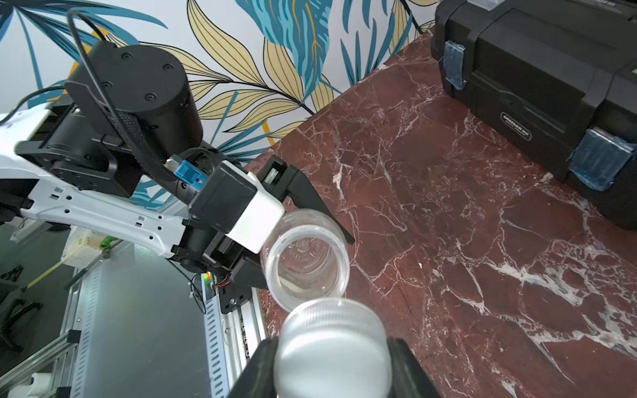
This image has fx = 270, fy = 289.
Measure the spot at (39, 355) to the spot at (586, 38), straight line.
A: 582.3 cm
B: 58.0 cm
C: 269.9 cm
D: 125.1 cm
D

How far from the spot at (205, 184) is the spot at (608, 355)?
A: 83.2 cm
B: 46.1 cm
B

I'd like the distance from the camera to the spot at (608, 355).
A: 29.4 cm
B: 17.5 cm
A

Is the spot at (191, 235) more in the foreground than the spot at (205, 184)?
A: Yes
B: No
B

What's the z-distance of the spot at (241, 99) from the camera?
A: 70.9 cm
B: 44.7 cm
A

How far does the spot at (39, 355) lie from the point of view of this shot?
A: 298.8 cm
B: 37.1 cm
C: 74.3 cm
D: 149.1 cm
C

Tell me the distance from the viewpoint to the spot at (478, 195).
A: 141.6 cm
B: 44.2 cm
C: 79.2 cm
B

